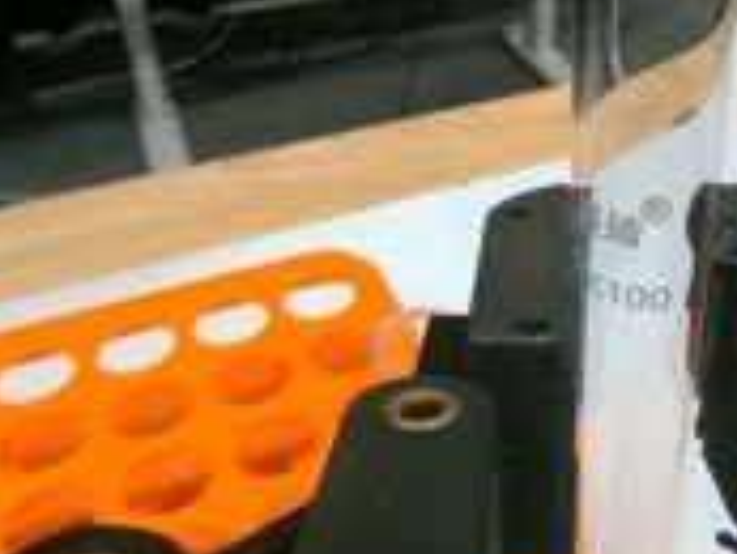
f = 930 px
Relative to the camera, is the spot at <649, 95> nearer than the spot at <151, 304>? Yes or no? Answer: yes
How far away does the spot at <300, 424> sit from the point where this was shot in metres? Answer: ~0.213 meters
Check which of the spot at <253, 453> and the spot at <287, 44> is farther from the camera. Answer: the spot at <287, 44>
